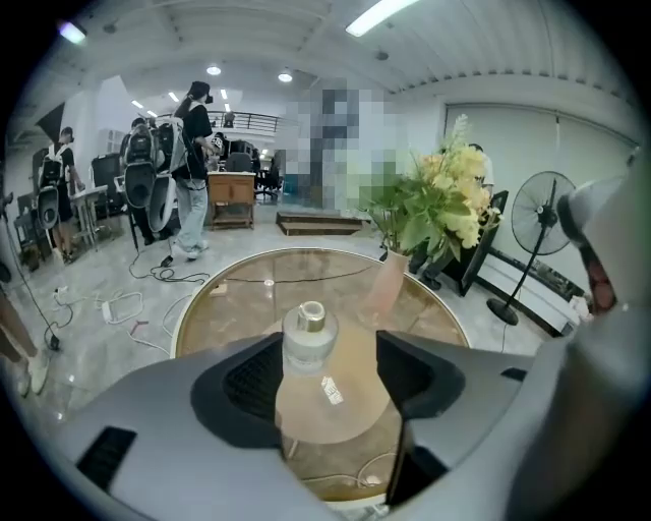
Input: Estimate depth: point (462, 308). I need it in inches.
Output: Roughly 40.9 inches.
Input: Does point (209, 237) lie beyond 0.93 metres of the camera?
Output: Yes.
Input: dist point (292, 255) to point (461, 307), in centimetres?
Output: Roughly 145.7 centimetres.
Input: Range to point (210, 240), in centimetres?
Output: Roughly 145.9 centimetres.
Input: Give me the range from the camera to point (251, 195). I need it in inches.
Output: Roughly 69.2 inches.
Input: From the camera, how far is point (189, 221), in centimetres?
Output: Roughly 99.6 centimetres.
